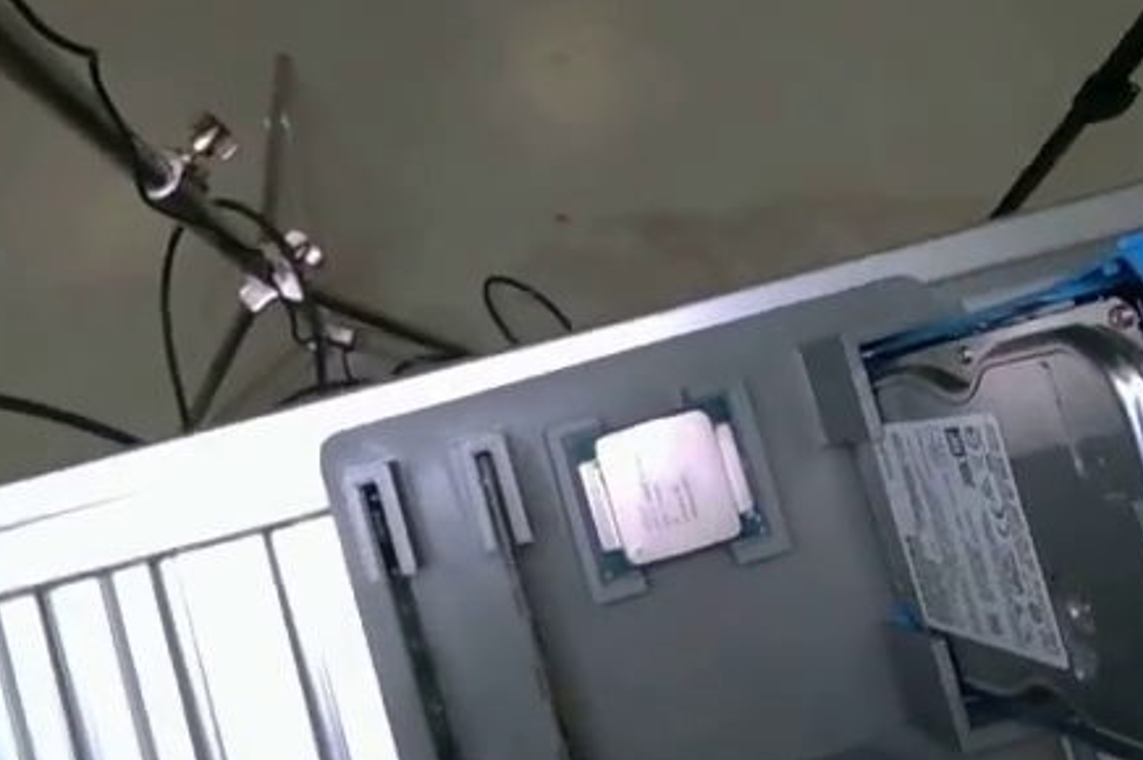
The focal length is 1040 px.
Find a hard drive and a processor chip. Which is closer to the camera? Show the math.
Hard drive: pixel (1034, 549), depth ≈ 23.4 cm
Processor chip: pixel (675, 491), depth ≈ 32.0 cm
Depths: 23.4 < 32.0
Closer: hard drive
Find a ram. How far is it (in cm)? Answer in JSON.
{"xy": [536, 656], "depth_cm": 33.0}
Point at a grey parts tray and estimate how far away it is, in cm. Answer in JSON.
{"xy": [779, 695], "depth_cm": 33.0}
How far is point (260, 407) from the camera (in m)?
1.137
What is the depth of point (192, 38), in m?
1.229
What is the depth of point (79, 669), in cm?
34.4
